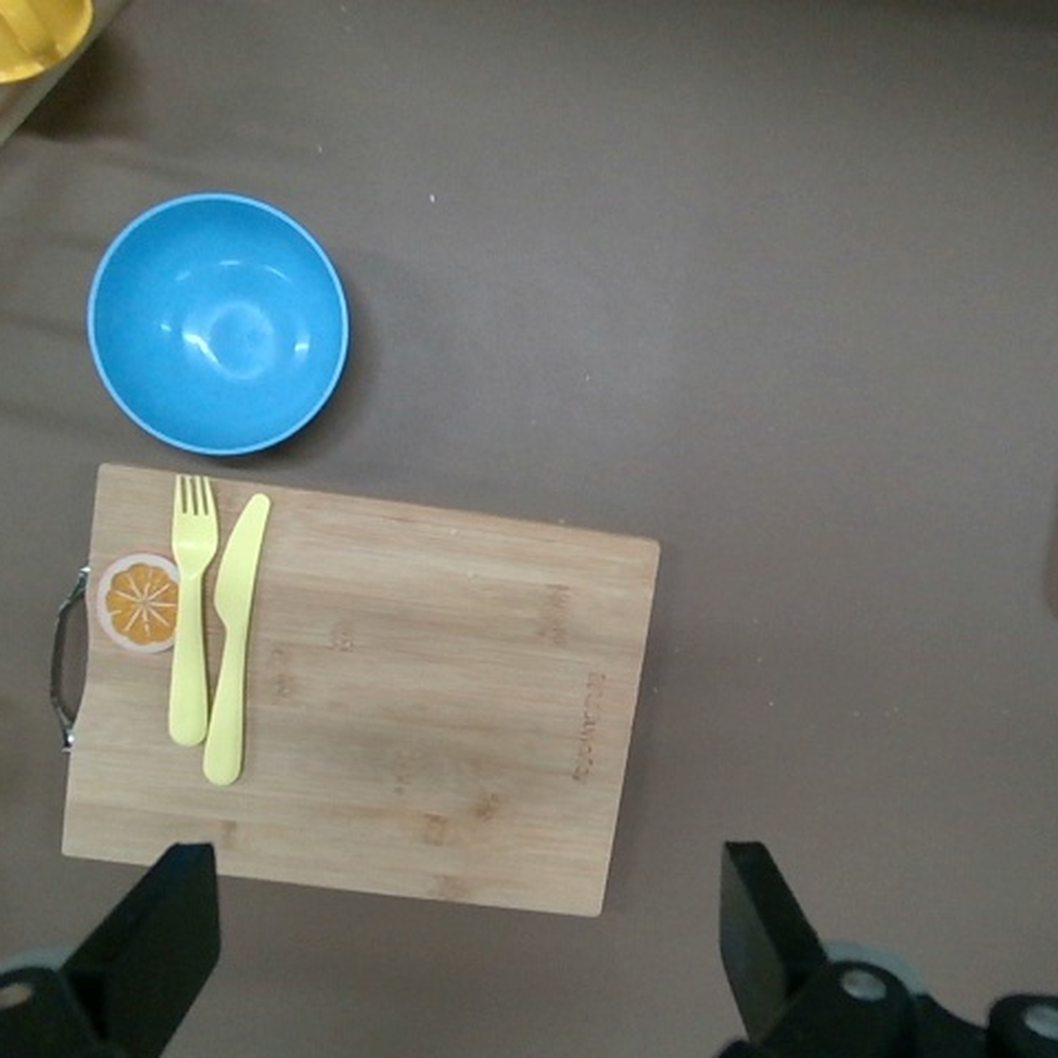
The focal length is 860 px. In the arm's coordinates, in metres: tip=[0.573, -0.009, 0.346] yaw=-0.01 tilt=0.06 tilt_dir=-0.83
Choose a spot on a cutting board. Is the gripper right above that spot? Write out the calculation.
Cutting board: at (446, 655)
Spot straight below the gripper: (485, 569)
Error right in the picture ≈ -0.025 m
Error up in the picture ≈ -0.051 m
Picture right, in the arm's axes = (cos(yaw), sin(yaw)) = (cos(-0.01), sin(-0.01)) = (1.000, -0.010)
Picture up, in the arm's axes = (-sin(yaw), cos(yaw)) = (0.010, 1.000)
Move = error right × picture right + error up × picture up = -0.025 × (1.000, -0.010) + (-0.051) × (0.010, 1.000) = (-0.026, -0.051) m
Target = tip + move = (0.573, -0.009) + (-0.026, -0.051) = (0.547, -0.060) m
Distance to move = √((-0.026)² + (-0.051)²) = 0.057 m
Lined up (within 0.02 m)? 0.057 ≥ 0.02, so no
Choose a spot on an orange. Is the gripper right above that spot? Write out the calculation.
Orange: at (137, 589)
Spot straight below the gripper: (485, 569)
Error right in the picture ≈ -0.203 m
Error up in the picture ≈ -0.006 m
Picture right, in the arm's axes = (cos(yaw), sin(yaw)) = (cos(-0.01), sin(-0.01)) = (1.000, -0.010)
Picture up, in the arm's axes = (-sin(yaw), cos(yaw)) = (0.010, 1.000)
Move = error right × picture right + error up × picture up = -0.203 × (1.000, -0.010) + (-0.006) × (0.010, 1.000) = (-0.203, -0.004) m
Target = tip + move = (0.573, -0.009) + (-0.203, -0.004) = (0.370, -0.013) m
Distance to move = √((-0.203)² + (-0.004)²) = 0.203 m
Lined up (within 0.02 m)? 0.203 ≥ 0.02, so no
